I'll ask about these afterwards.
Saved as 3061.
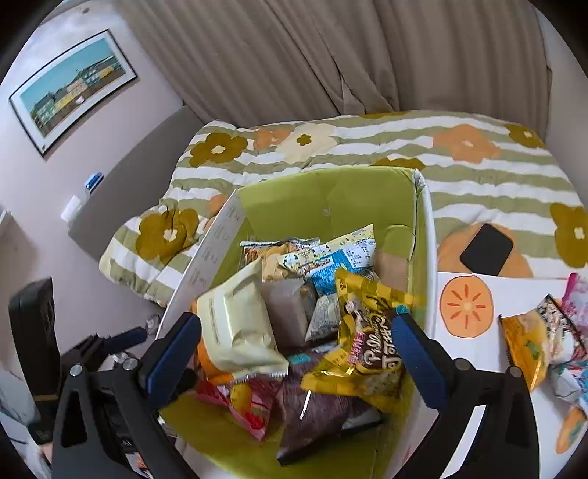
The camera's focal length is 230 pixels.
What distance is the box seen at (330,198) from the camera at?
10.9 in.
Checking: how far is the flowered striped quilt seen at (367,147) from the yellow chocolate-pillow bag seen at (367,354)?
32.0 in.
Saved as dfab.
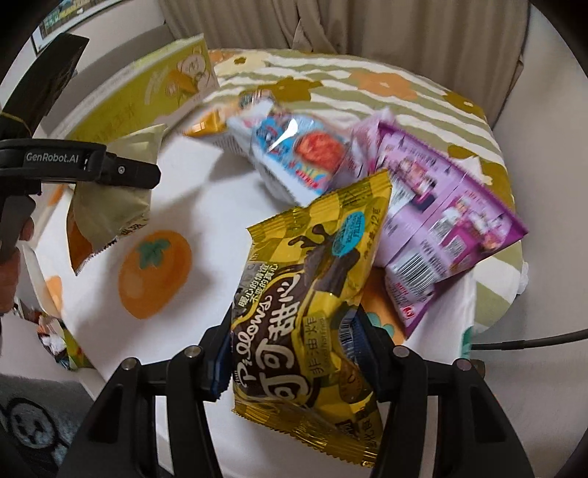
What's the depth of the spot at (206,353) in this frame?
3.0 in.
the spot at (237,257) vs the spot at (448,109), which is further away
The spot at (448,109).
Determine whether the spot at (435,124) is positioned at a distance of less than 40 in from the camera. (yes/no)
Yes.
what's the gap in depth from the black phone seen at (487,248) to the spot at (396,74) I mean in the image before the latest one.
15.1 in.
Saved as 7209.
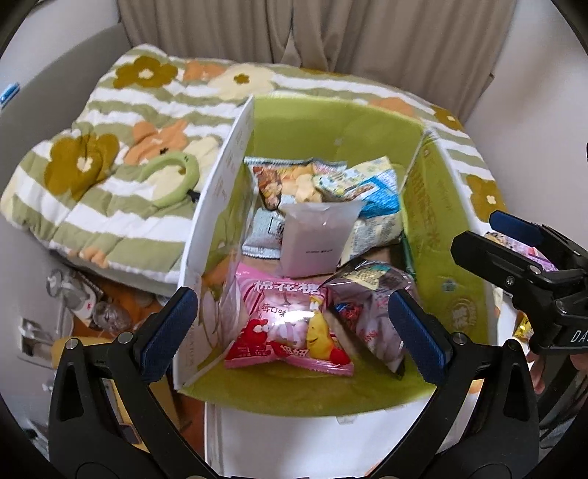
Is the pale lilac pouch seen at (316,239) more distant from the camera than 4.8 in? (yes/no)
Yes.
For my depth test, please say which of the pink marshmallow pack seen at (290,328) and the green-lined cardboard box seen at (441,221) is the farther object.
The green-lined cardboard box.
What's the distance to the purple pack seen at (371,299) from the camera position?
7.5 in.
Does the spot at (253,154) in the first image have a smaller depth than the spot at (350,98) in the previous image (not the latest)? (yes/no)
No.
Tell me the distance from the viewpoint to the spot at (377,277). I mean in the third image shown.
7.8 in.
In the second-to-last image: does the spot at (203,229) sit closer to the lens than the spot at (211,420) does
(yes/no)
No.
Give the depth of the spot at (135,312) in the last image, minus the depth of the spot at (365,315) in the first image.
28.2 in.
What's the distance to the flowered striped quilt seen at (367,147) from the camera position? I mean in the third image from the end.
30.2 in.
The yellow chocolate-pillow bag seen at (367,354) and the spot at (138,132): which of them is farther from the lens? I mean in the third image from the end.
The spot at (138,132).
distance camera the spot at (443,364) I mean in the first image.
2.5 in.
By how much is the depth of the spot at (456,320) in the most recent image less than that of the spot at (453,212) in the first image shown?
11.4 in.
